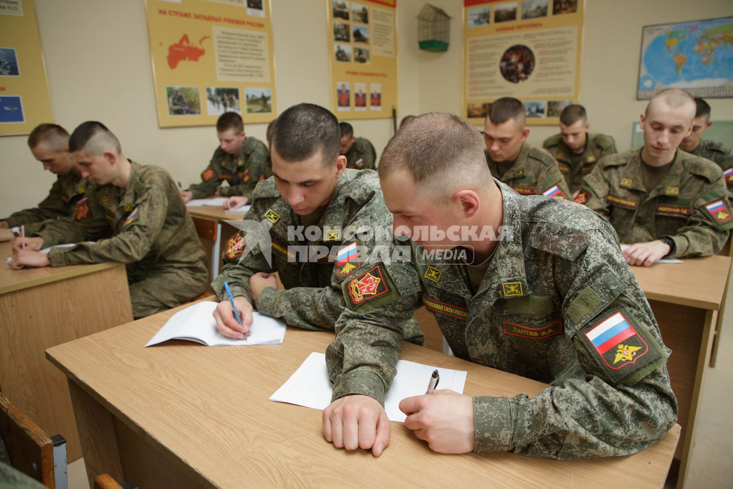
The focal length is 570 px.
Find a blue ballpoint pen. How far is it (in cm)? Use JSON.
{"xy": [234, 306], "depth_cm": 111.0}
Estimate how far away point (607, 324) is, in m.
0.748
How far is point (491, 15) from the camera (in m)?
3.911
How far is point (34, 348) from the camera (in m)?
1.532
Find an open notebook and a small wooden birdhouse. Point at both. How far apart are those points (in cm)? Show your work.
Open notebook: pixel (402, 384), depth ~ 88.9 cm
Small wooden birdhouse: pixel (433, 28), depth ~ 419.5 cm
Gap across the image ~ 185.5 cm
Depth gap = 419.5 - 88.9 = 330.6 cm
Distance = sqrt(gap across the image**2 + depth gap**2) = sqrt(185.5**2 + 330.6**2) = 379.1 cm
